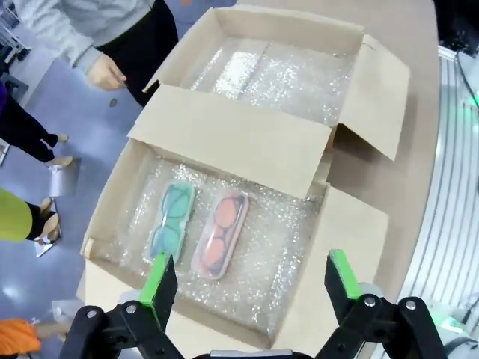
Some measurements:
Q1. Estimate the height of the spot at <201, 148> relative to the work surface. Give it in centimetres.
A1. 6.4

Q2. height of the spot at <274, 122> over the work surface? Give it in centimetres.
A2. 8.9

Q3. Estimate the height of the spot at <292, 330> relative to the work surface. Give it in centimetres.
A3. 11.1

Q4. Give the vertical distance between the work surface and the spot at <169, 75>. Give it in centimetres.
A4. 8.0

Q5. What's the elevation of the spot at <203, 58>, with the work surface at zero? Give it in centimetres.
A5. 2.6

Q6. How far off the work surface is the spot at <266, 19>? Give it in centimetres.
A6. 6.4

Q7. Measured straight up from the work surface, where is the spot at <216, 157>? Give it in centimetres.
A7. 6.2

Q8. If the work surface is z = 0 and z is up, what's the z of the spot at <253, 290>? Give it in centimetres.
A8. 0.0

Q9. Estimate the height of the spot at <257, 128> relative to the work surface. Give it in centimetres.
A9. 8.4

